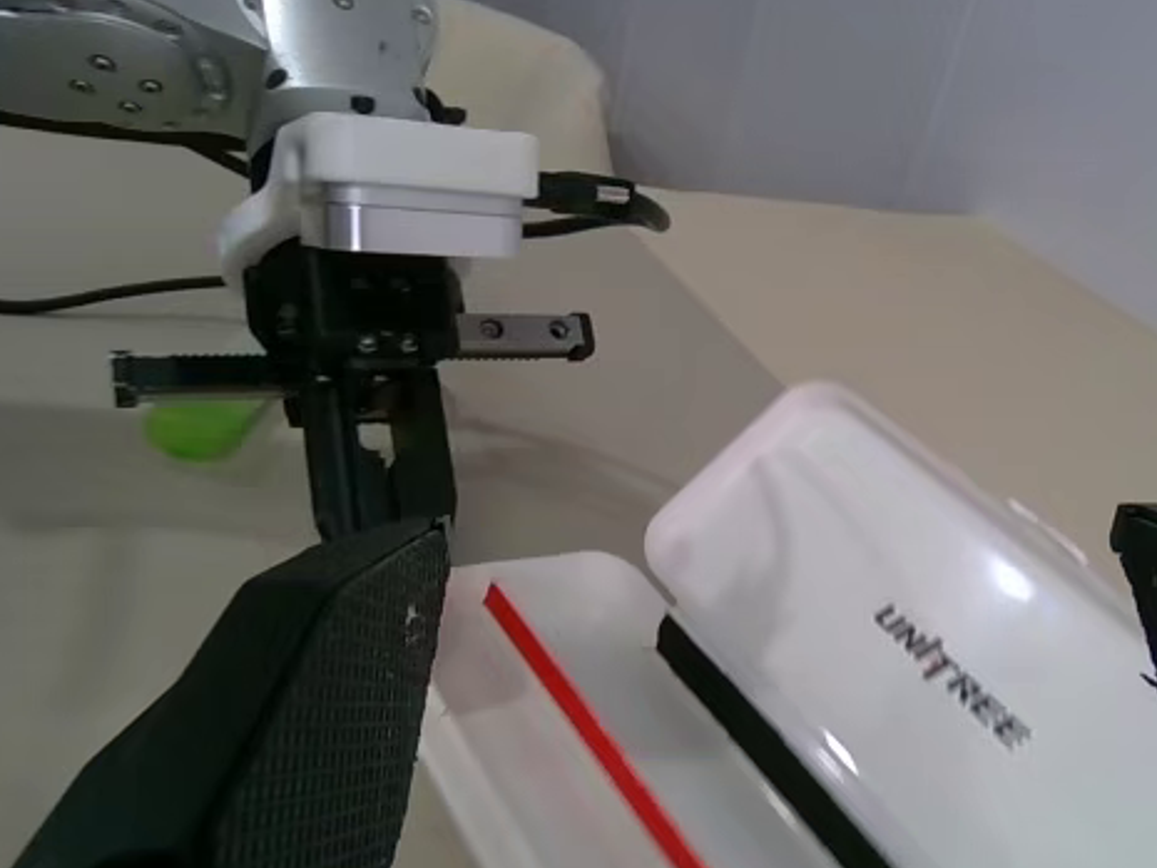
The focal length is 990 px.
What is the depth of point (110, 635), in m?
0.26
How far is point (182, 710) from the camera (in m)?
0.06
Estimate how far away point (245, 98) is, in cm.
25.9
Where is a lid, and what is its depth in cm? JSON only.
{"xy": [931, 647], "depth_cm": 25.5}
